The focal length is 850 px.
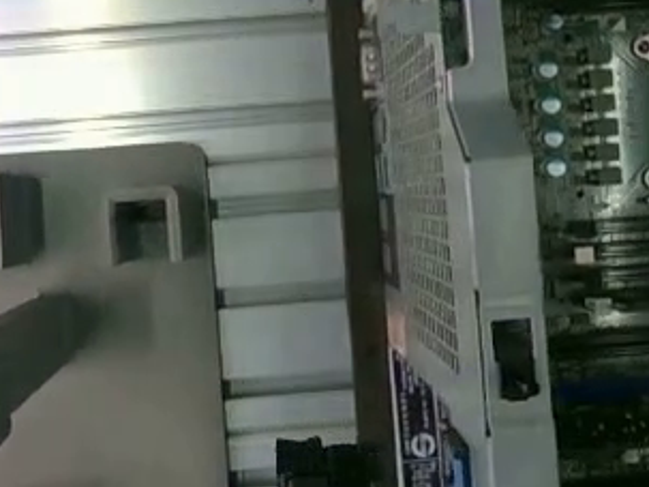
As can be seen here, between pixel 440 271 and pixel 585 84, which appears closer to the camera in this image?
pixel 440 271

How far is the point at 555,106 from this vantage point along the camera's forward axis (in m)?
0.355

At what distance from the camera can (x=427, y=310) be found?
27.6cm

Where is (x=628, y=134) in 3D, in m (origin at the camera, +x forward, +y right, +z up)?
(0.364, 0.129, 0.047)

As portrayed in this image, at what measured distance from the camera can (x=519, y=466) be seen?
8.42 inches

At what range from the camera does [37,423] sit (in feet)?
1.199

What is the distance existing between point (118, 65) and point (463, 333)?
0.211 metres

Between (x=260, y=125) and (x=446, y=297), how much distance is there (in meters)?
0.154

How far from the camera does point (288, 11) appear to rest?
0.368 m

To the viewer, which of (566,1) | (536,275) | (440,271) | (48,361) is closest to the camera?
(536,275)

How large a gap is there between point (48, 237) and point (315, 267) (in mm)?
117

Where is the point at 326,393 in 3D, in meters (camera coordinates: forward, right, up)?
(0.381, 0.000, -0.065)

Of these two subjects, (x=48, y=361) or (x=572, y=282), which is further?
(x=572, y=282)

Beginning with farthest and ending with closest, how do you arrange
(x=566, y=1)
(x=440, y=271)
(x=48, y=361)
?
(x=566, y=1) → (x=48, y=361) → (x=440, y=271)

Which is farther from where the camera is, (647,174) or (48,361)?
(647,174)

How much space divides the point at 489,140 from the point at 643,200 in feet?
0.593

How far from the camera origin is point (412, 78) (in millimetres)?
270

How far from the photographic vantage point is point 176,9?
1.195 feet

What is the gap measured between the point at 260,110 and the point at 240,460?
0.153 m

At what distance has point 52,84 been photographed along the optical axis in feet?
1.190

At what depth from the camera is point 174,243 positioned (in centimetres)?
32.8

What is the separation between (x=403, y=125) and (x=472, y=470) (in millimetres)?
115

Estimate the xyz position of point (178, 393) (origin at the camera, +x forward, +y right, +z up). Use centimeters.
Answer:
(37.1, -6.3, -6.4)
